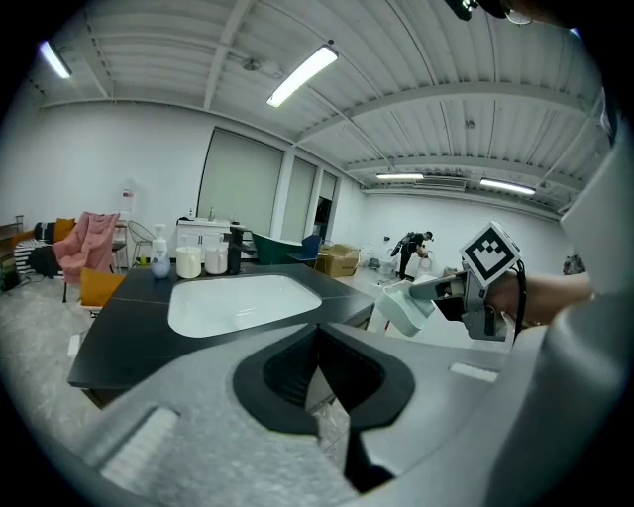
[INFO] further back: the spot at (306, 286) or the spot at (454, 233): The spot at (454, 233).
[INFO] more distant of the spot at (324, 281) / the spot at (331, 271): The spot at (331, 271).
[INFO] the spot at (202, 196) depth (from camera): 2.22 metres.
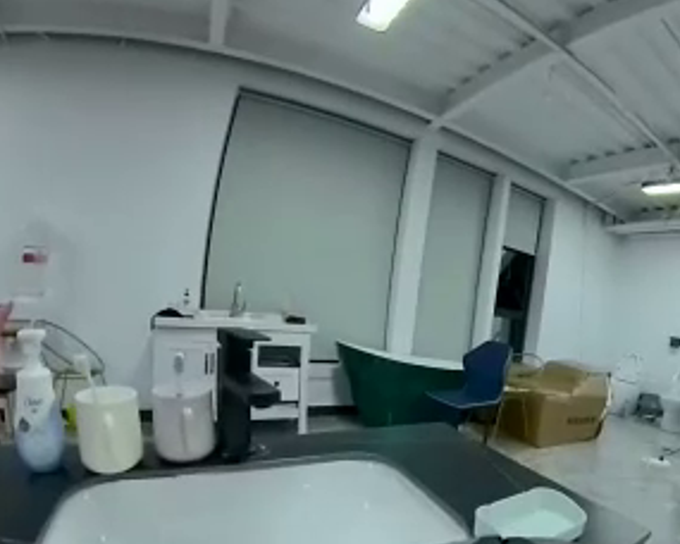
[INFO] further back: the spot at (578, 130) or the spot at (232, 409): The spot at (578, 130).
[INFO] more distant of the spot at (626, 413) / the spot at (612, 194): The spot at (612, 194).
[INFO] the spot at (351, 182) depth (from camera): 3.34 metres.
